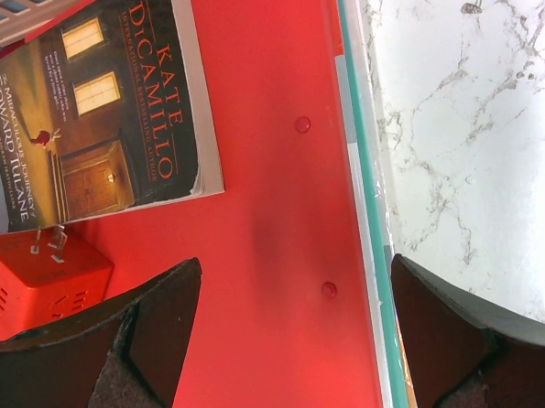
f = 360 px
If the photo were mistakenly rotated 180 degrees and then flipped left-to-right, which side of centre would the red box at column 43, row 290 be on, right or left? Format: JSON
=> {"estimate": "left"}
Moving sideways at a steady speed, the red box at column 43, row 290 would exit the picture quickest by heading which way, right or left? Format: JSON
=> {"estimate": "left"}
